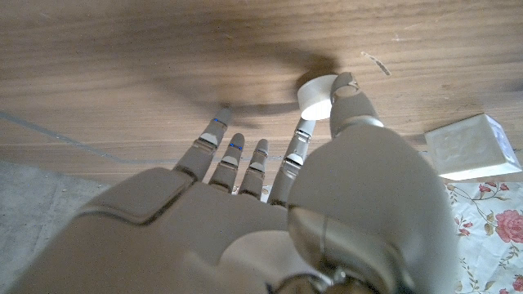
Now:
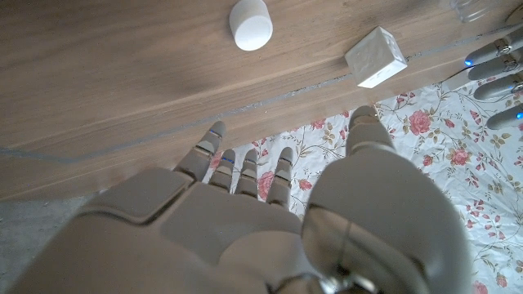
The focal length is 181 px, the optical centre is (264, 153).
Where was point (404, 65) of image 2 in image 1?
[518, 169]
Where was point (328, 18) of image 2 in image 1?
[417, 97]
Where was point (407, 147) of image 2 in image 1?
[488, 254]
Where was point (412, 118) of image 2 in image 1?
[501, 218]
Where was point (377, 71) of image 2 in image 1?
[472, 168]
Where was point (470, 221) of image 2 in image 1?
out of view
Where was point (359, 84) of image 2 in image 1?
[441, 175]
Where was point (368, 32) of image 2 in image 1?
[466, 117]
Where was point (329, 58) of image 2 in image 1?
[404, 133]
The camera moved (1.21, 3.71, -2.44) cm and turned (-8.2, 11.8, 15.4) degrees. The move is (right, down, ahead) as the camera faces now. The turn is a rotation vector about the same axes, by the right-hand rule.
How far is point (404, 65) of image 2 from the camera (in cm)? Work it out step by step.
Same point in image 1: (518, 169)
Lens distortion: small, but non-square pixels can throw off triangulation
Depth ≈ 26.6 cm
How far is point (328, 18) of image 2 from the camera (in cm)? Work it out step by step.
Same point in image 1: (417, 97)
Lens distortion: small, but non-square pixels can throw off triangulation
Depth ≈ 20.6 cm
